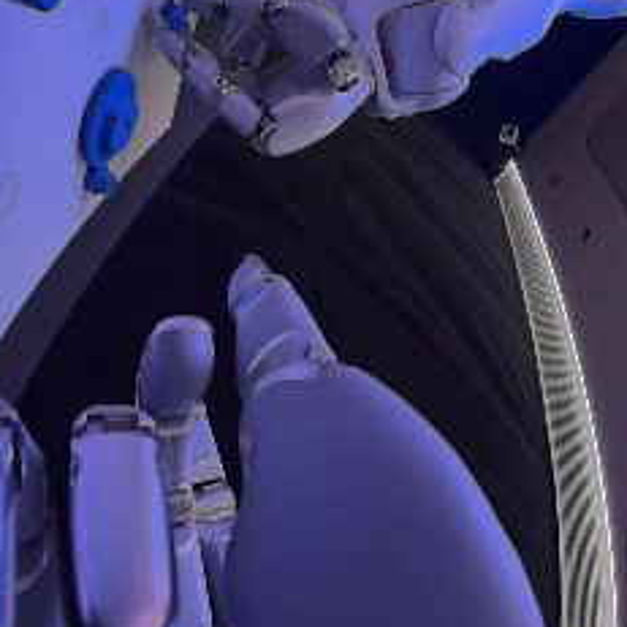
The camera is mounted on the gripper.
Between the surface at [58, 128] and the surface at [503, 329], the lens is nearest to the surface at [58, 128].
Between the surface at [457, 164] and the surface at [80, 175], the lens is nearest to the surface at [80, 175].
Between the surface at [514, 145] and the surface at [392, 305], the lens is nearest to the surface at [392, 305].
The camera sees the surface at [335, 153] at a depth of 4.3 feet.
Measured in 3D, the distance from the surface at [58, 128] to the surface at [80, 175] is 0.2 feet.
